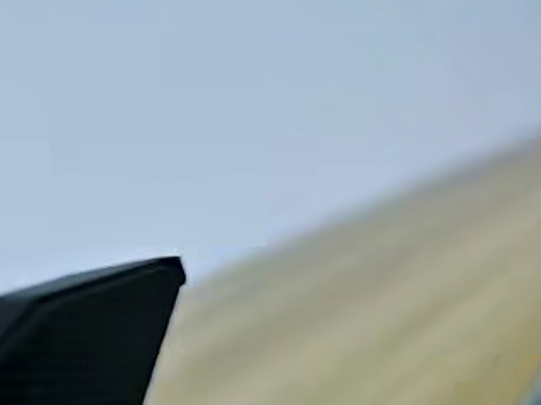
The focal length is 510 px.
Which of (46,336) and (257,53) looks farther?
(257,53)

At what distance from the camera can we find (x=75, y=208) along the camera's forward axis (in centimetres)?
68.7

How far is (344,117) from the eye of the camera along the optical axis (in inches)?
32.87

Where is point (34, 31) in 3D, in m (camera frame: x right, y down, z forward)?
(-0.254, -0.189, 0.667)

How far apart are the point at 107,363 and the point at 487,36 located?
3.380 feet

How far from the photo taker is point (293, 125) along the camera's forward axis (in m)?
0.80

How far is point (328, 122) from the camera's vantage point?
82.4cm

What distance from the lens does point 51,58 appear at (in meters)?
0.67

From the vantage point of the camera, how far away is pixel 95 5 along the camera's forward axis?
0.69 m

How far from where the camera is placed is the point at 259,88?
778 millimetres

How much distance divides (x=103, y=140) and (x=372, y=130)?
0.40m

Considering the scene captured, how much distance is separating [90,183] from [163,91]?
0.15 meters

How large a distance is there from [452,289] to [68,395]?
1.519 ft

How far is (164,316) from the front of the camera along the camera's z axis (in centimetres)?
9.7

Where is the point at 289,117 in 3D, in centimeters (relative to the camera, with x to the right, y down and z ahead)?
(3.1, -12.9, 79.9)

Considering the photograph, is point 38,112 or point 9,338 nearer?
point 9,338

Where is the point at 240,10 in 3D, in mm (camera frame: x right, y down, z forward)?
(-36, -264, 762)

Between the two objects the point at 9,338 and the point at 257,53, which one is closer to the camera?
the point at 9,338

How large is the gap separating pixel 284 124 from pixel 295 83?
63 mm

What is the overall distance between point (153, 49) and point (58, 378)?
2.267ft

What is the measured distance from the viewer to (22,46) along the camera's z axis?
2.173 ft
